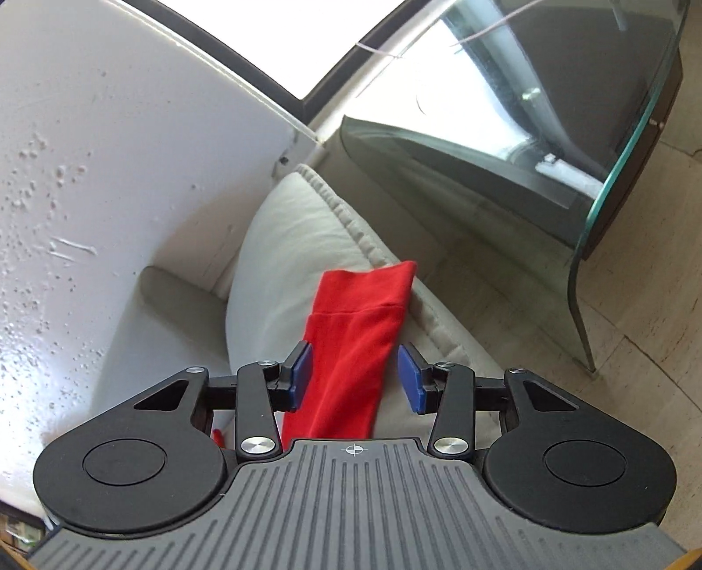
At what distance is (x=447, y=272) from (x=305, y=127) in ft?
1.52

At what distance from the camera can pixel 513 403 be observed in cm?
7.2

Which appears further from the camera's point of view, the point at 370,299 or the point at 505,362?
the point at 505,362

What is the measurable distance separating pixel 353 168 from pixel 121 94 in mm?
441

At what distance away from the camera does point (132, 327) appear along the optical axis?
44.9cm

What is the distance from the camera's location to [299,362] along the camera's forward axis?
11.0 centimetres

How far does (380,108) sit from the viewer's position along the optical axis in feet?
1.63

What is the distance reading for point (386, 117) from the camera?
47.1cm

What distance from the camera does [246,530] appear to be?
0.117 ft

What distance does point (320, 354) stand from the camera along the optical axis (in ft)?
0.82

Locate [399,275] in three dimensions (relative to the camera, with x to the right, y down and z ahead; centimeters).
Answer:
(2.9, -0.3, 24.3)

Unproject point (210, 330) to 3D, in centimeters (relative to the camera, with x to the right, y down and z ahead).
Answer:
(-25.3, 8.6, 50.6)

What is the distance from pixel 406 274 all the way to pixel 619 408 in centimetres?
49.7

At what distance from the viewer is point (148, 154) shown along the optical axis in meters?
0.42

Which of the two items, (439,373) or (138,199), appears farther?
(138,199)

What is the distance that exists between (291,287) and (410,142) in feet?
0.82

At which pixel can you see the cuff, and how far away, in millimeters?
[373,285], 253 millimeters
